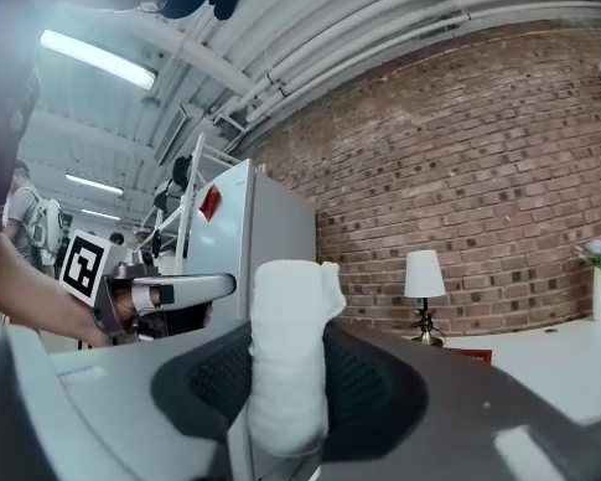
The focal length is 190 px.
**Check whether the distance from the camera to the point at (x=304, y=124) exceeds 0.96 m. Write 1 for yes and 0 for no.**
1

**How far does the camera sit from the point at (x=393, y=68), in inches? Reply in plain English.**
From where the picture was taken, the point at (x=393, y=68) is about 38.5 in away.

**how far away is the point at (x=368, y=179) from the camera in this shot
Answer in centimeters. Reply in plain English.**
The point at (x=368, y=179) appears at a camera distance of 103.1 cm.

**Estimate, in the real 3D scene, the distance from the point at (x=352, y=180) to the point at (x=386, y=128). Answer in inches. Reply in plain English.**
A string stretched from the point at (x=352, y=180) to the point at (x=386, y=128) would measure 15.5 in.

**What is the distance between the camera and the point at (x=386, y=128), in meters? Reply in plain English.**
Measured from the camera, the point at (x=386, y=128) is 0.992 m away.

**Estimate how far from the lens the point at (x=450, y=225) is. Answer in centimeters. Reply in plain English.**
The z-distance from the camera to the point at (x=450, y=225) is 73.7 cm.

